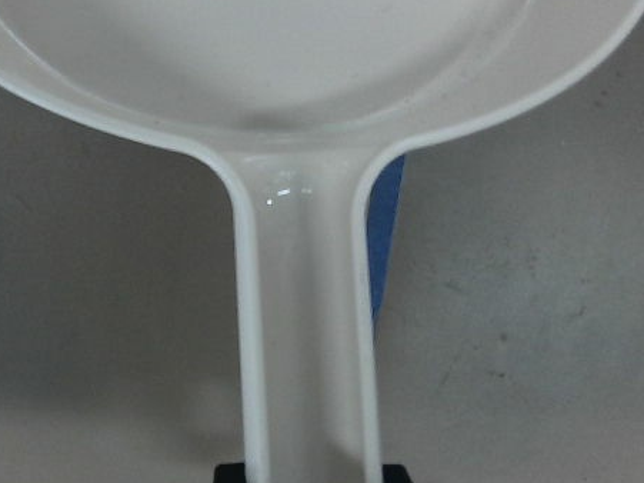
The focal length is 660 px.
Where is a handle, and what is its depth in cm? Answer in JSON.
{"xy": [310, 426], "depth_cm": 14.3}
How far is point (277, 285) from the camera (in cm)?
14.6
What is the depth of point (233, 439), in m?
0.239
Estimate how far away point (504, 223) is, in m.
0.239
